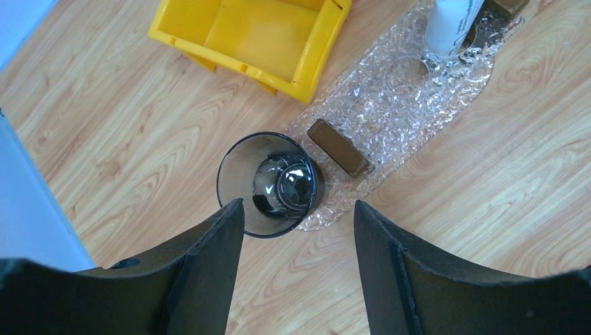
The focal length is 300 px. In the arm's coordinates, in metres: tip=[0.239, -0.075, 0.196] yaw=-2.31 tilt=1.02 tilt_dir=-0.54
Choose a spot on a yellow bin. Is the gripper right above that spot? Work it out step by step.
Yellow bin: pixel (263, 38)
Where the gripper would land: (350, 202)
Offset right in the picture: about -0.103 m
Offset up in the picture: about 0.197 m
Picture right, in the arm's axes = (cos(yaw), sin(yaw)) = (cos(-2.31), sin(-2.31)) = (-0.674, -0.739)
Picture up, in the arm's axes = (-sin(yaw), cos(yaw)) = (0.739, -0.674)
Move = offset right * picture right + offset up * picture up = -0.103 * (-0.674, -0.739) + 0.197 * (0.739, -0.674) = (0.215, -0.057) m
Goal = tip + move = (0.239, -0.075) + (0.215, -0.057) = (0.454, -0.132) m
Length of the move = sqrt(0.215^2 + (-0.057)^2) = 0.222 m
Lined up (within 0.02 m)? 0.222 >= 0.02, so no
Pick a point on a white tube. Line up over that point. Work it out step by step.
White tube: pixel (452, 26)
Where the gripper would land: (350, 202)
Offset right in the picture: about 0.087 m
Offset up in the picture: about 0.128 m
Picture right, in the arm's axes = (cos(yaw), sin(yaw)) = (cos(-2.31), sin(-2.31)) = (-0.674, -0.739)
Picture up, in the arm's axes = (-sin(yaw), cos(yaw)) = (0.739, -0.674)
Move = offset right * picture right + offset up * picture up = 0.087 * (-0.674, -0.739) + 0.128 * (0.739, -0.674) = (0.036, -0.151) m
Goal = tip + move = (0.239, -0.075) + (0.036, -0.151) = (0.275, -0.226) m
Length of the move = sqrt(0.036^2 + (-0.151)^2) = 0.155 m
Already lined up (within 0.02 m)? 0.155 >= 0.02, so no
